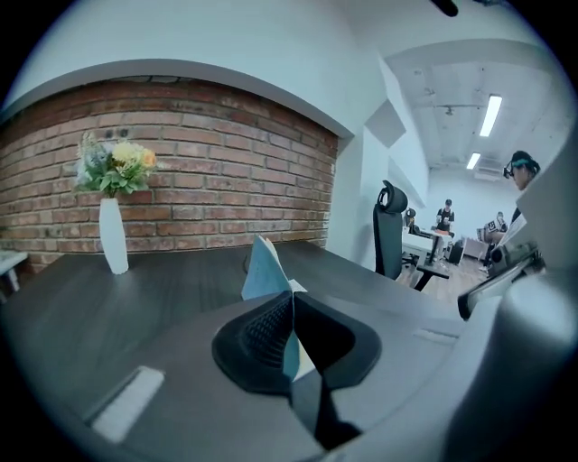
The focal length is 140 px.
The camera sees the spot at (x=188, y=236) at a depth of forty-five centimetres.
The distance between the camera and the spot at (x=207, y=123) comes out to thirty-nine centimetres.
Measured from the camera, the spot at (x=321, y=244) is eighty-eight centimetres away.
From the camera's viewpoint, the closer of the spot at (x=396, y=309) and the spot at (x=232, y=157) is the spot at (x=396, y=309).
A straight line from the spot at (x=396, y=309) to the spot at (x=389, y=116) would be ninety-nine centimetres long.
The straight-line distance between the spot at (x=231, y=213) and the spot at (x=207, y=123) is thirty-seven centimetres.
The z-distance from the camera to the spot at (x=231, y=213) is fifty-three centimetres.
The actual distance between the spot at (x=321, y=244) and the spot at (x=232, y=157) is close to seventy centimetres.
